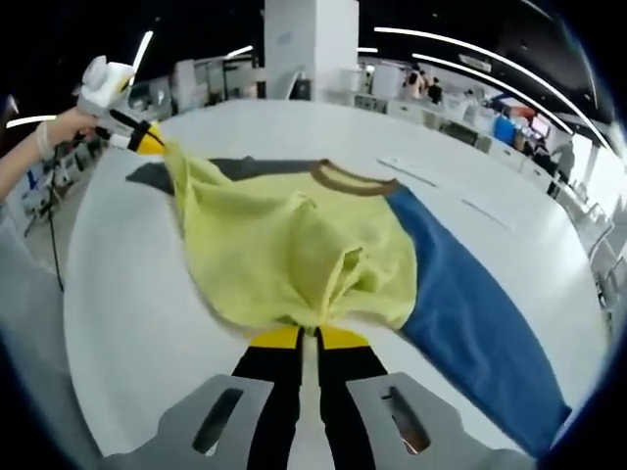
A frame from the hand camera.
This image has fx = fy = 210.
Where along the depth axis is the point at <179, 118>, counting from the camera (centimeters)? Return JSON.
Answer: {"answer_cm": 102.7}
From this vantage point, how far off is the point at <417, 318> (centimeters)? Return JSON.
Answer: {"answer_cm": 13.7}
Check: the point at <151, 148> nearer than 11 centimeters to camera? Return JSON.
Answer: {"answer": false}
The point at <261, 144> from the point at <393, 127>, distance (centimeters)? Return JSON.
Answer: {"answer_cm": 47.6}
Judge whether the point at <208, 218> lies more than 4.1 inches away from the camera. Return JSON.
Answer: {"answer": true}
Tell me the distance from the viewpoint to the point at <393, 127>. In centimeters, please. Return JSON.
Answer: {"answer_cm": 61.6}
